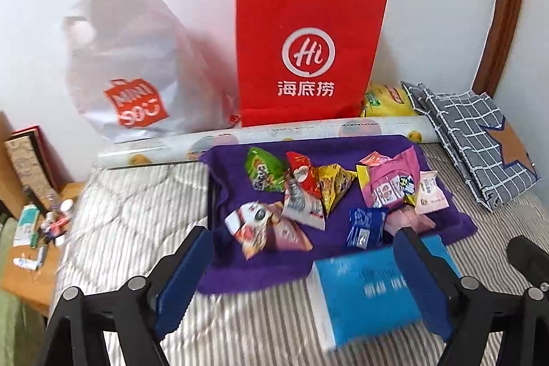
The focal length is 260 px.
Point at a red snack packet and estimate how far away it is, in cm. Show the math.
Position in the image: (301, 166)
Edges: (295, 152), (314, 196)
Size in the image = sqrt((314 - 295)**2 + (196 - 152)**2) = 48 px
True size ~ 6.3 cm
Depth = focal length * true size / size in the image = 260 * 6.3 / 48 = 34.1 cm
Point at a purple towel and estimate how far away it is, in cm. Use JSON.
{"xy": [228, 275], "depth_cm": 23.3}
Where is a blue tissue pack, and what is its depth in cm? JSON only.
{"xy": [360, 296], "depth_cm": 20.5}
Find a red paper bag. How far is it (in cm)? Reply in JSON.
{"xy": [308, 36], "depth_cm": 36.1}
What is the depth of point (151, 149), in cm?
36.0
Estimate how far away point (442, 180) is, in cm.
41.5
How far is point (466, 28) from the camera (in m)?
0.521
